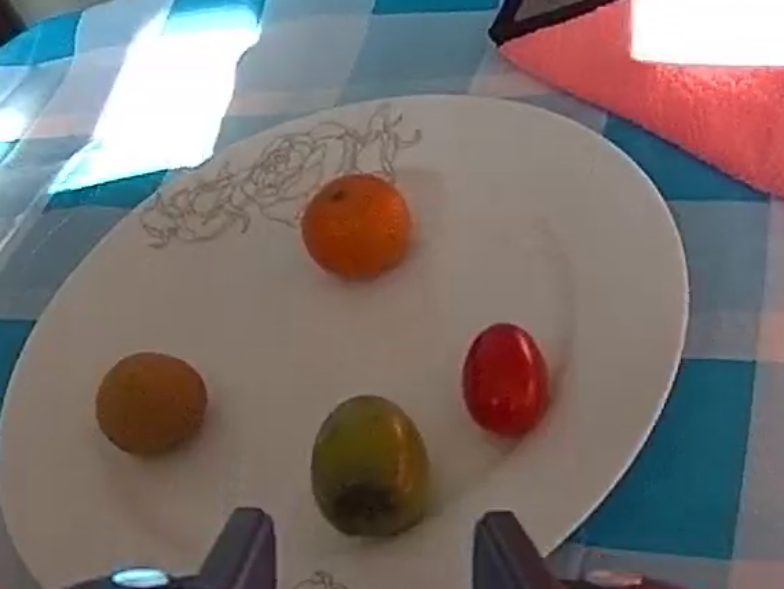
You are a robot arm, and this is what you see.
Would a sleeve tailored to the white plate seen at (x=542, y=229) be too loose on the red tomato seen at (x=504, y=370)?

yes

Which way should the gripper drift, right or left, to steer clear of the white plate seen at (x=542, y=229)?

left

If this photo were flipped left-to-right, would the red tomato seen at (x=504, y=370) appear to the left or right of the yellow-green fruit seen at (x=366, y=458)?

left

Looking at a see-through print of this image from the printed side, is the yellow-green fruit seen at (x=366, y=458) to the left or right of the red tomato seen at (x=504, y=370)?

left

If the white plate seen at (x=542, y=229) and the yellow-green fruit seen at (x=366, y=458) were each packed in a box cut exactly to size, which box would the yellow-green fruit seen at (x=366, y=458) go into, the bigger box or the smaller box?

the smaller box

